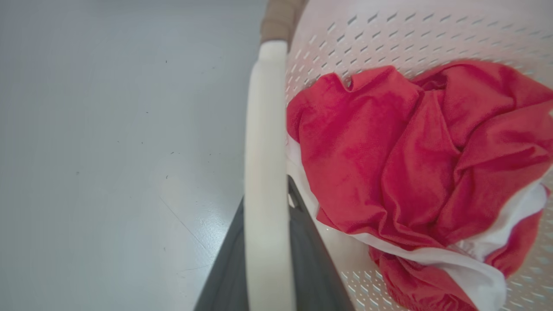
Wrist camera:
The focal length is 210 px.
From where the camera sits, does the point at column 241, row 141 lie nearer than the point at column 460, row 167? -> Nope.
Check if the point at column 425, row 294 is closer to camera than the point at column 109, row 246. -> Yep.
What distance is the point at column 76, row 233 from the camera at? Give it in centimeters. -> 19.5
What distance is the point at column 458, row 277 from the camera at? Give it in centimeters. -> 13.5
